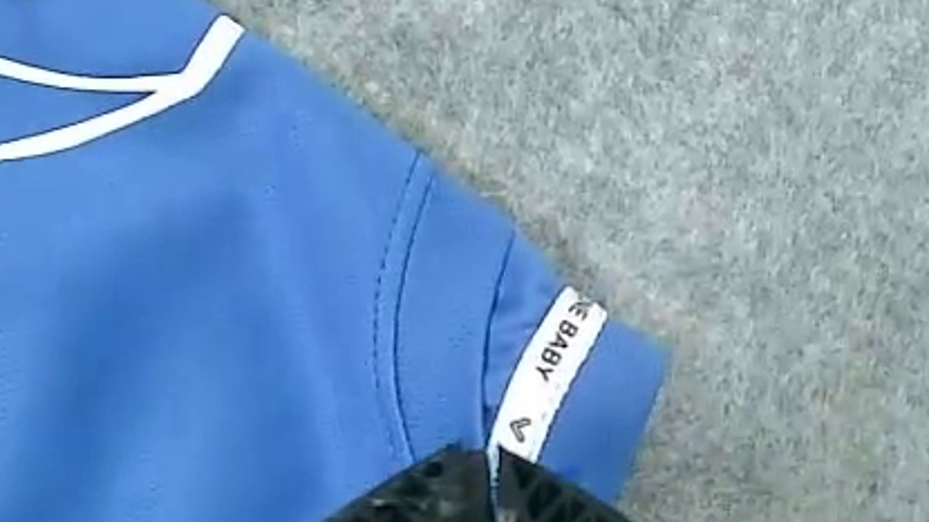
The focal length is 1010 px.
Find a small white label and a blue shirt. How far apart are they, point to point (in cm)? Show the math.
Small white label: pixel (547, 375), depth ≈ 20.1 cm
Blue shirt: pixel (117, 310), depth ≈ 19.2 cm
Offset across the image ≈ 8.2 cm
Depth offset = 20.1 − 19.2 = 0.9 cm
Straight-line distance = √(offset across the image² + depth offset²) = √(8.2² + 0.9²) = 8.2 cm
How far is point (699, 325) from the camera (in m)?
0.247
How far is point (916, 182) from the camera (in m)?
0.269
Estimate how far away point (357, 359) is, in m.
0.198
